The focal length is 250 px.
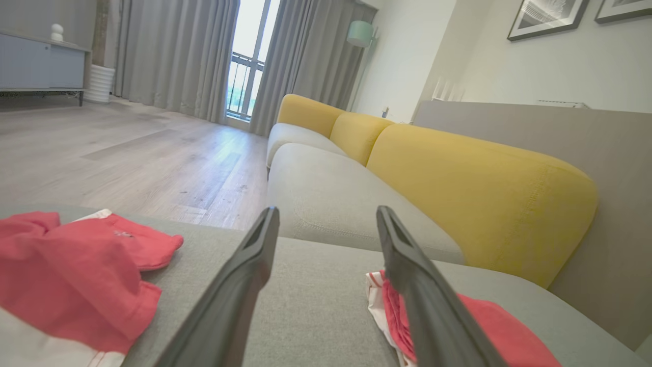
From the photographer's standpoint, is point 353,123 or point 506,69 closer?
point 506,69

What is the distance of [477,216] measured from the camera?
791 millimetres

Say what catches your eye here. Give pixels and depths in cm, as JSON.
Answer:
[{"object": "yellow backrest", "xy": [479, 193], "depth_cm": 81.0}]

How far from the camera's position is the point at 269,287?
0.286 meters

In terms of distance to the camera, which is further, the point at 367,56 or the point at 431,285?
the point at 367,56

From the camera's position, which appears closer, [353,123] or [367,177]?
[367,177]

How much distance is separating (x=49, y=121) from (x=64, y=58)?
2.052 ft

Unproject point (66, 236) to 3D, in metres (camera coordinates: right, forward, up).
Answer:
(-0.182, 0.166, -0.029)

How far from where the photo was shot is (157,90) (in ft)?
10.266

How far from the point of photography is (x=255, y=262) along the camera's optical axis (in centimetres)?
7.7

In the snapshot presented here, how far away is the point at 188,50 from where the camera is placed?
308.5 centimetres

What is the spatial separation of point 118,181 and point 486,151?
1581mm

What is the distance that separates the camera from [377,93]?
2.689 meters

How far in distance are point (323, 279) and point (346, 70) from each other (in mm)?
3717

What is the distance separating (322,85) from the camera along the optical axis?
3.527m

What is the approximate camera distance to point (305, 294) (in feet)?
0.963

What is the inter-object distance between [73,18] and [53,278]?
3.425 metres

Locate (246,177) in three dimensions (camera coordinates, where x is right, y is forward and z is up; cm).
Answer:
(-56.4, 177.1, 12.6)
